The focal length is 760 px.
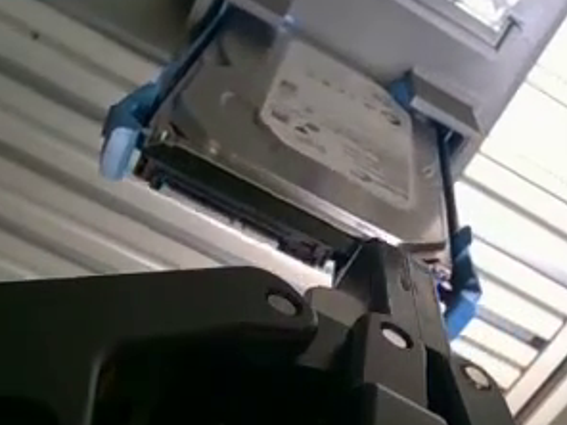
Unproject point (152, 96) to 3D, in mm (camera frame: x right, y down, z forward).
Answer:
(-37, -33, 228)

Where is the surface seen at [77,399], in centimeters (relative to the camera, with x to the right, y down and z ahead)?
(-2.1, 1.9, 7.7)

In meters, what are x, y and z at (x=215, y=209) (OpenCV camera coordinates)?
(-0.019, 0.000, 0.223)

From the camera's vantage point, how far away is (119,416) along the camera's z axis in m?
0.092

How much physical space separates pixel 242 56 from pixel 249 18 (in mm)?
46

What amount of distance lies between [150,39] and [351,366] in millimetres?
280

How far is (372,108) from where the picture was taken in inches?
12.14

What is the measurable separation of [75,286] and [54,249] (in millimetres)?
331

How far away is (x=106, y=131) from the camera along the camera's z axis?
0.686 feet

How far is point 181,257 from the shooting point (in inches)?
16.00

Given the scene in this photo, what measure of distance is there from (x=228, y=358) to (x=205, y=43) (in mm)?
203

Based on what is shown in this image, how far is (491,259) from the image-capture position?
389 millimetres

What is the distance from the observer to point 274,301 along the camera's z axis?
11.0cm

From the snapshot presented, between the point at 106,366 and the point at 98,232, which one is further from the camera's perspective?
the point at 98,232

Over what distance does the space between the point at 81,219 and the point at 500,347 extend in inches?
9.27

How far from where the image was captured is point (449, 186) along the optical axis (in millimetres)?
286

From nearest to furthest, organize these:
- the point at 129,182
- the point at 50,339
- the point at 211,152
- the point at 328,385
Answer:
the point at 50,339, the point at 328,385, the point at 211,152, the point at 129,182

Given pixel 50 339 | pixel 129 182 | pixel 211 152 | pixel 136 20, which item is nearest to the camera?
pixel 50 339

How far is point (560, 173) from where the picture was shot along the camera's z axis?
36.6 cm

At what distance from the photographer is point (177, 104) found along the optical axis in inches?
9.04

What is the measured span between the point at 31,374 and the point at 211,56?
205 millimetres

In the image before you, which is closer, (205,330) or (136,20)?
(205,330)
